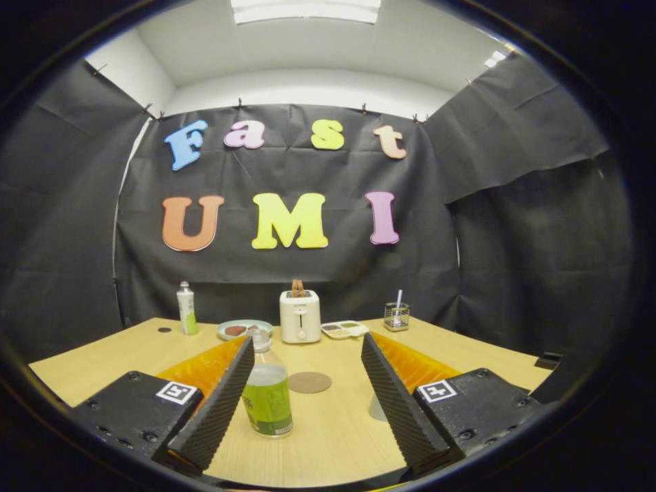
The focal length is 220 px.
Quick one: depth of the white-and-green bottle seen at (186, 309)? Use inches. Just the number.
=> 22.2
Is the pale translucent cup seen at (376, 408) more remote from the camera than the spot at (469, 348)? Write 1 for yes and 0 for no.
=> 0
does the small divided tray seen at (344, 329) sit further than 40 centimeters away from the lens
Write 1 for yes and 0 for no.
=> 1
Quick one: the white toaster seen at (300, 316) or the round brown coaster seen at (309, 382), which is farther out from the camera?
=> white toaster
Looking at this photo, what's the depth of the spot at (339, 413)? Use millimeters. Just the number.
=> 245
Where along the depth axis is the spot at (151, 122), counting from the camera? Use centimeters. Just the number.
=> 80.7
